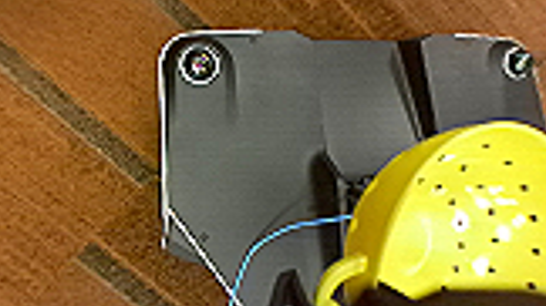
From the lens, point <200, 58> is about 429mm away.
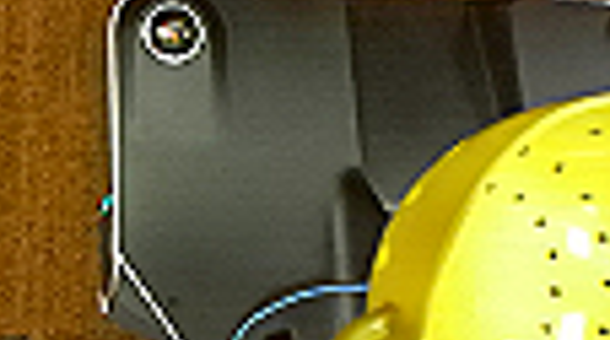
From the lens, point <499, 72> is about 573mm away.
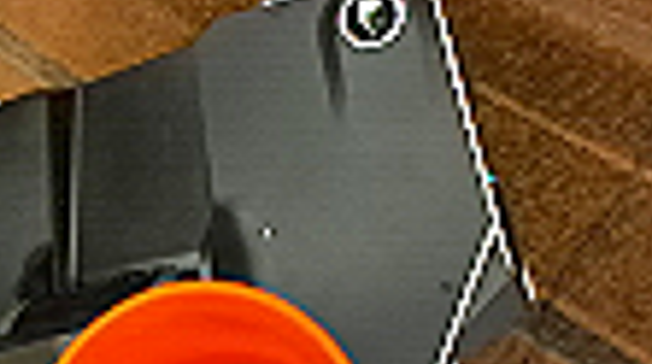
From the lens, point <625, 114> is about 666mm away.
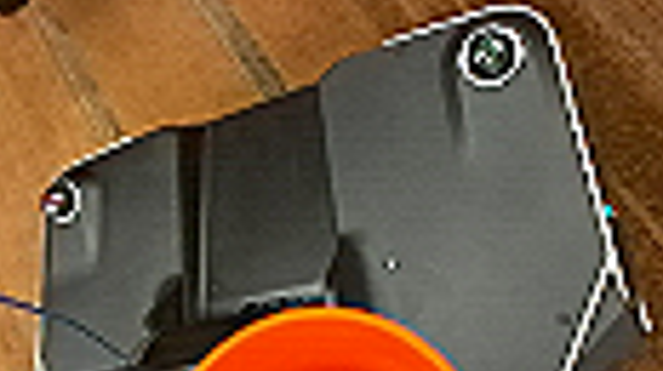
From the lens, point <14, 77> is about 1190mm away.
